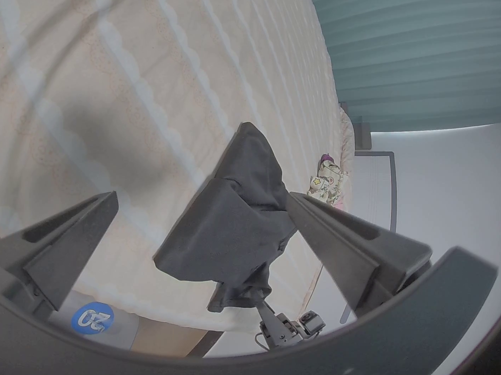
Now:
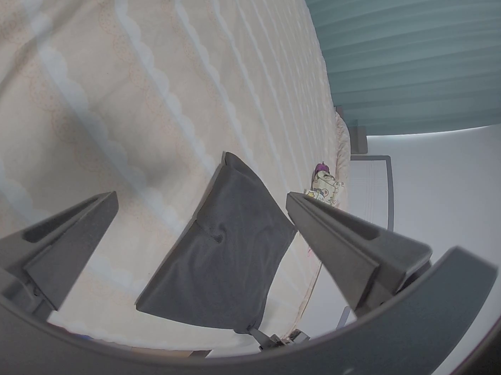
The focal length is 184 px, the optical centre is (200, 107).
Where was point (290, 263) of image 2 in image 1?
[297, 248]
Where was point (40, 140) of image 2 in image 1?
[98, 97]
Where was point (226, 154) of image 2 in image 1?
[242, 124]
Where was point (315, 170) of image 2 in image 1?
[321, 159]
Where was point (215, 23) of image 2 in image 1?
[234, 14]
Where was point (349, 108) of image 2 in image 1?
[353, 104]
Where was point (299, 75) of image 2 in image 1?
[305, 67]
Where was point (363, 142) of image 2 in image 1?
[367, 138]
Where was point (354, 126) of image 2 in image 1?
[358, 123]
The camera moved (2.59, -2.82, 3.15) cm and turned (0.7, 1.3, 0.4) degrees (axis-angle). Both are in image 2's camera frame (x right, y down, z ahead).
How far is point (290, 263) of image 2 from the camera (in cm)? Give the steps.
In image 1: (297, 248)
Lens distortion: too large to triangulate
Depth ≈ 42.7 cm
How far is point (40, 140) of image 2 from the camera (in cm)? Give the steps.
In image 1: (98, 97)
Lens distortion: too large to triangulate
Depth ≈ 10.0 cm
